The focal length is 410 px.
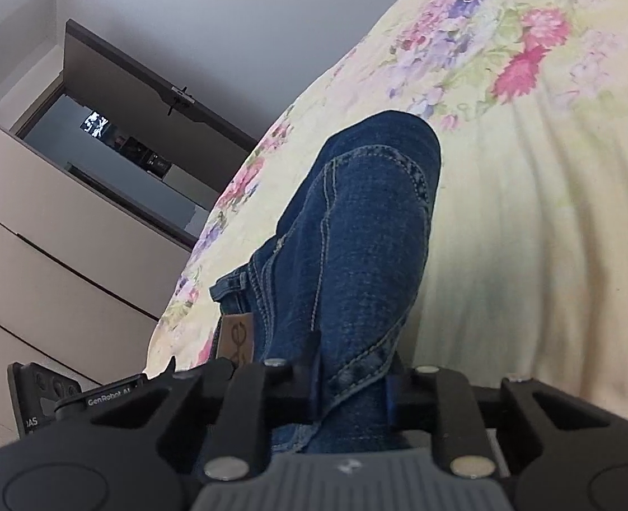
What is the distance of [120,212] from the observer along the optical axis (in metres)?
2.107

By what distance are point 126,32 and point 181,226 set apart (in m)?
2.673

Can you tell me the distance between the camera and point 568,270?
0.627 ft

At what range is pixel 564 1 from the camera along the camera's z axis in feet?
0.942

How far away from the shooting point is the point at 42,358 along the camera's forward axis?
1663 millimetres

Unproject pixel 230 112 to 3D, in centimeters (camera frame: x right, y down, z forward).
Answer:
(-59.2, -98.3, 274.8)

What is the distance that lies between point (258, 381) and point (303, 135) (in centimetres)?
81.7

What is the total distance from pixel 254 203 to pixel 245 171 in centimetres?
36.6

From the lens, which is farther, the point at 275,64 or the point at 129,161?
the point at 129,161

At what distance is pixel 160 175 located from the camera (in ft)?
15.902

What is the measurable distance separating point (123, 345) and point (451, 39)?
1.992 meters

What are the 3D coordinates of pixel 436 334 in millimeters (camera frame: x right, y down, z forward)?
(79, 51, 259)

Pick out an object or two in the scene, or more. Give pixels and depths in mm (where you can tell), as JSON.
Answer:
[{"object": "jeans", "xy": [356, 230]}, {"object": "open dark door", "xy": [117, 91], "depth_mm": 2509}]

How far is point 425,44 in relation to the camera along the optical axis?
0.545 metres

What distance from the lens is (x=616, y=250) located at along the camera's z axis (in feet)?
0.547

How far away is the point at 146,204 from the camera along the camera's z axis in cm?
450.8

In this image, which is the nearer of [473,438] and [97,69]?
[473,438]

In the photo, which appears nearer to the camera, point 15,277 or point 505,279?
point 505,279
